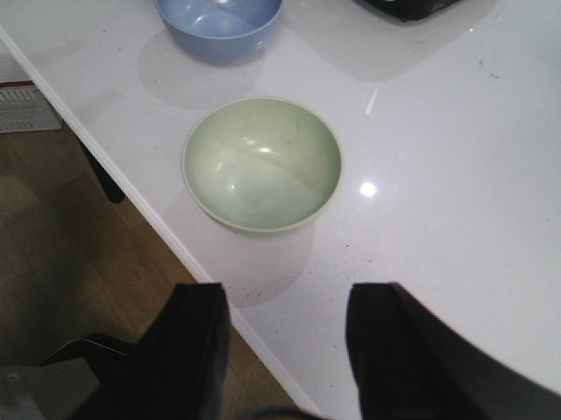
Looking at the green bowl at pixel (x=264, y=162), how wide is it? 12.7 cm
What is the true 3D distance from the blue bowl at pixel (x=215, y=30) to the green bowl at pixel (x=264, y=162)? 19.9 cm
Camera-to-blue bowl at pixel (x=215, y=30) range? 50.2 cm
